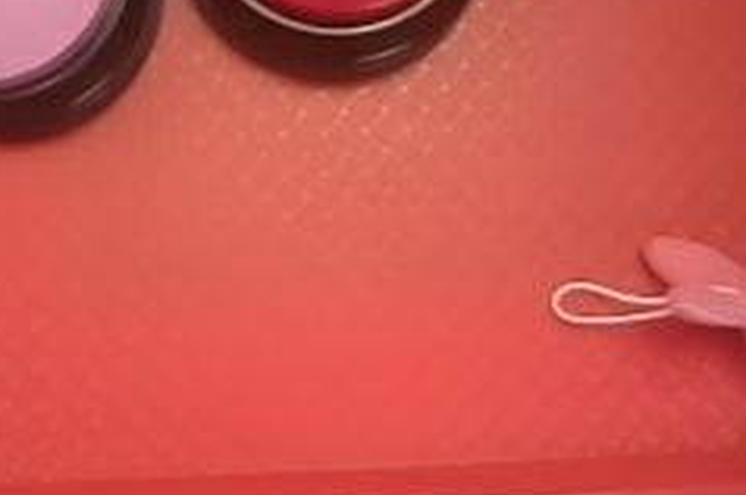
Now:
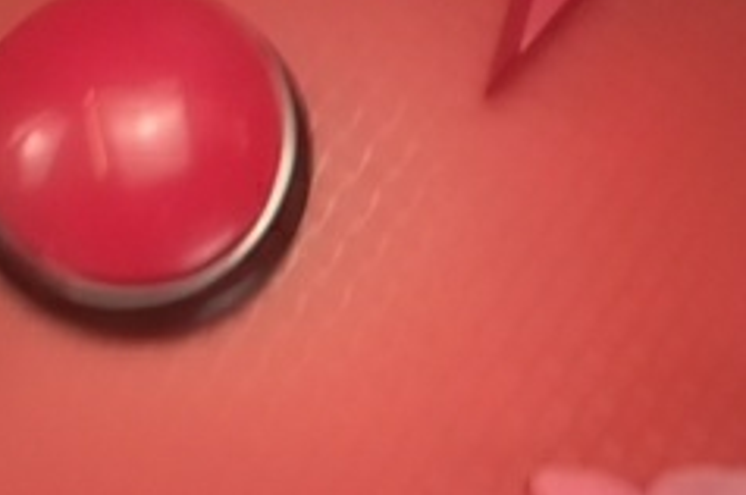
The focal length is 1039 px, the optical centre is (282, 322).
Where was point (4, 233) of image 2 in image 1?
out of view
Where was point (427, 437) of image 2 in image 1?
[559, 197]
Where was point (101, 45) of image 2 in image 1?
out of view
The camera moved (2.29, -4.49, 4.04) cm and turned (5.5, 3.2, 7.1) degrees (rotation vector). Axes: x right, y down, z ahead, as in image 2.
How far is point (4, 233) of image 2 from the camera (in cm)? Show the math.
Same point in image 1: out of view, so can't triangulate
Estimated depth ≈ 24.3 cm
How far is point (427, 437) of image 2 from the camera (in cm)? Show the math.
Same point in image 1: (559, 197)
Lens distortion: small
With the camera's turn undone = (559, 197) rotated by (-5.5, -3.2, -7.1) degrees = (485, 269)
Shift in y = 269 − 437 = -168 px
Pixels from centre = 269 − 322 = -53 px
Depth = (focal length × move down − pixels from centre × move ahead) / shift = (1039 × (-4.49) − (-53) × 4.04) / (-168) = (-4665.11 − (-214.12)) / (-168) = -4450.99 / (-168) = 26.5 cm
